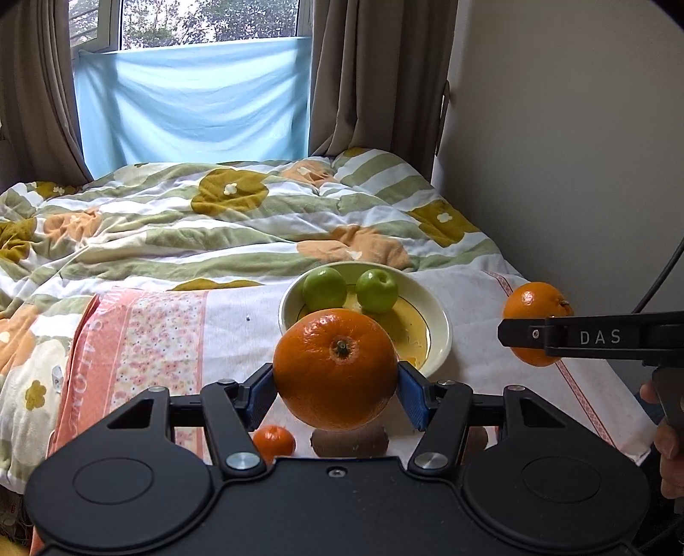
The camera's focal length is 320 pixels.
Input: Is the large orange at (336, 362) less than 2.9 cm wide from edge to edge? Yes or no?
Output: No.
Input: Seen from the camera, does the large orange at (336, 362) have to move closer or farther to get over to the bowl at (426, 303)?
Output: Farther.
